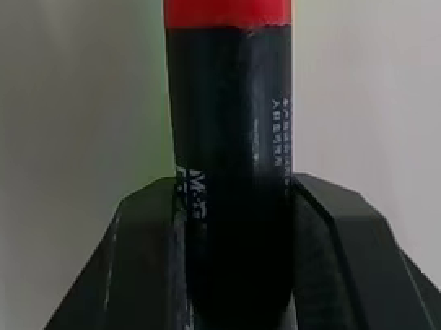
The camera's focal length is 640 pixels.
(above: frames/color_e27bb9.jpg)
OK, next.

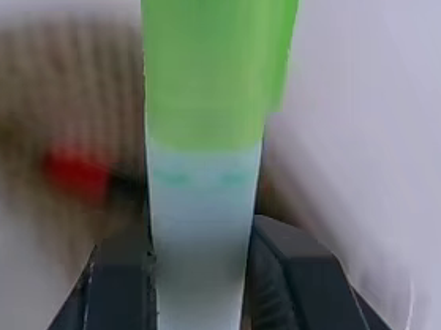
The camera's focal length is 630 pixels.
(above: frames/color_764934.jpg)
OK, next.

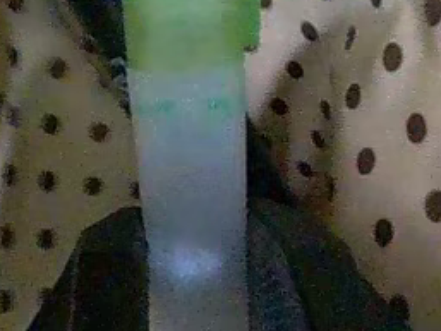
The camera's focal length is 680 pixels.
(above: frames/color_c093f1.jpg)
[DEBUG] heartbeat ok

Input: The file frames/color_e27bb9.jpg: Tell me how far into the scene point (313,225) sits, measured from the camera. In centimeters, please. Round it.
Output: 8
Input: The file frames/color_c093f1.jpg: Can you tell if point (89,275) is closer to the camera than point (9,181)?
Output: yes
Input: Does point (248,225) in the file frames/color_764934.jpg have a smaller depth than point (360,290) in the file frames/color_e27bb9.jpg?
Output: no
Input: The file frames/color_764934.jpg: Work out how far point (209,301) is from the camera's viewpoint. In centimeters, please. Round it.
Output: 10
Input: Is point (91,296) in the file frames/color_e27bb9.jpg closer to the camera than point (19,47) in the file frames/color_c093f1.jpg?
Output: yes
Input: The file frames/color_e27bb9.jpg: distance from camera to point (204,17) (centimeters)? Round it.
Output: 8
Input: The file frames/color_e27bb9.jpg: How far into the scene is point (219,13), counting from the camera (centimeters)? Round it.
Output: 8
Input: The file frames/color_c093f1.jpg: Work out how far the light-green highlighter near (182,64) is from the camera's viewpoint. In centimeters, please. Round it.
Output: 9
